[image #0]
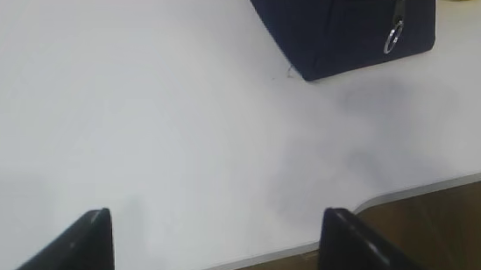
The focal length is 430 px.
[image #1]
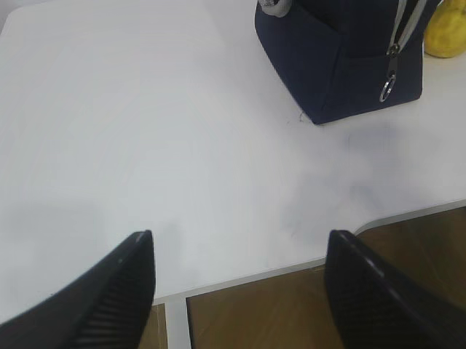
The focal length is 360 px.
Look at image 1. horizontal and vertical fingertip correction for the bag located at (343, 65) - Right 4.1 in, up 1.4 in
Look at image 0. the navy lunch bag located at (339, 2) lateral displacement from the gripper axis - Right 4.0 in
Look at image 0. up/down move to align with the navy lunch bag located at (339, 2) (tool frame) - Up 1.6 in
